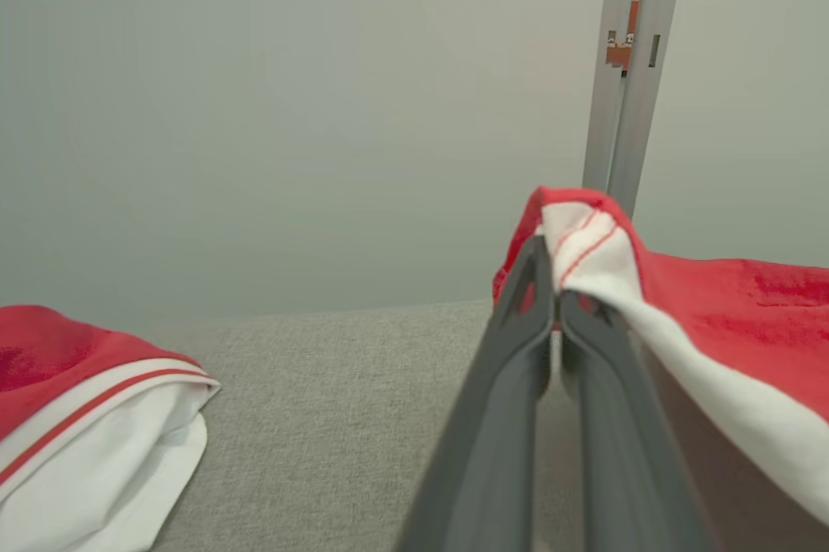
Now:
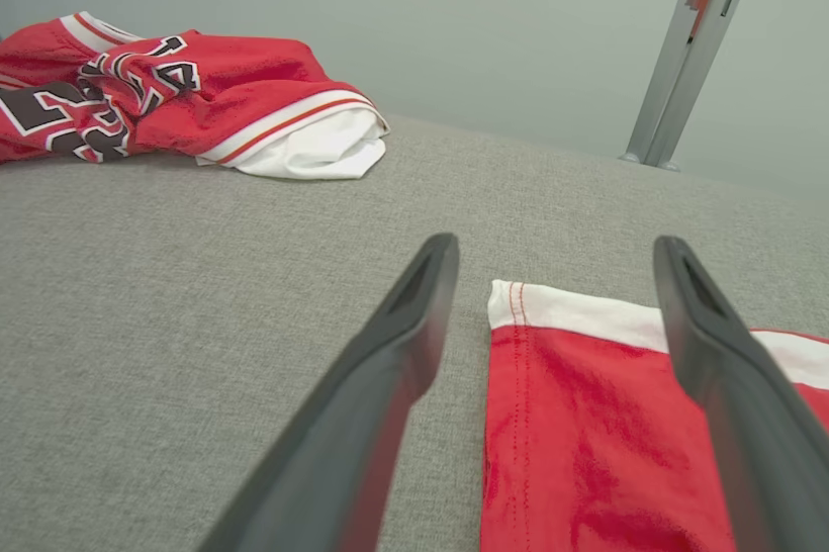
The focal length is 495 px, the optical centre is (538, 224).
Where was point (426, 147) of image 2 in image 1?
[284, 399]
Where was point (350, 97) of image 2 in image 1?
[127, 377]
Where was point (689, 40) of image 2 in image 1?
[620, 102]
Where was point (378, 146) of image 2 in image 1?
[193, 439]
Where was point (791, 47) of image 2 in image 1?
[736, 84]
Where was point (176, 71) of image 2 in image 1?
out of view
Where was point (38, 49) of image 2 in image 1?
out of view
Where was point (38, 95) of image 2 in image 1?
out of view
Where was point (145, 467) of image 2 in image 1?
out of view
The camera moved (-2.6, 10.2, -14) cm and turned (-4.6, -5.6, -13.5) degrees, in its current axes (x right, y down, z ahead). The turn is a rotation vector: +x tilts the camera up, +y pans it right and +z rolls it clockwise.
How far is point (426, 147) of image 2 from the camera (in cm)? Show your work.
Match in image 1: (284, 399)
Lens distortion: small
With the camera's turn undone = (284, 399) rotated by (4.6, 5.6, 13.5) degrees = (320, 295)
Shift in y = 295 - 147 = 148 px
Pixels from centre = 295 - 224 = 71 px
Depth = (focal length × move down - pixels from centre × move ahead) / shift = (495 × 10.2 - 71 × (-14)) / 148 = (5049 - (-994)) / 148 = 6043 / 148 = 40.8 cm
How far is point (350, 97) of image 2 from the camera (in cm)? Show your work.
Match in image 1: (127, 377)
Lens distortion: too large to triangulate
Depth by eye ≈ 36.1 cm
